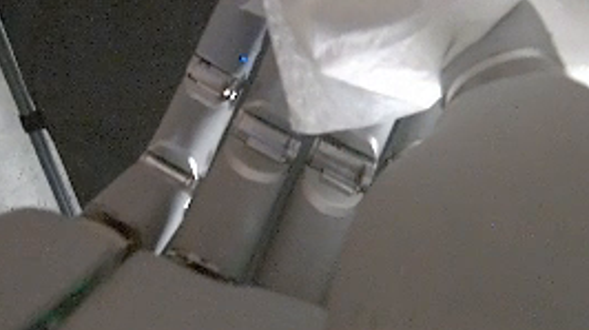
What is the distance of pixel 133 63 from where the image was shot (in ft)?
1.984

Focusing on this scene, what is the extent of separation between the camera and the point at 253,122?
0.115 m

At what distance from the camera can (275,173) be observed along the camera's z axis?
11.4cm

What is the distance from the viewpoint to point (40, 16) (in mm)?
606

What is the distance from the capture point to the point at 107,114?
0.643m

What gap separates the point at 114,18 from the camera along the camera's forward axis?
587 millimetres

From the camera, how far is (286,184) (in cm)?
11.5
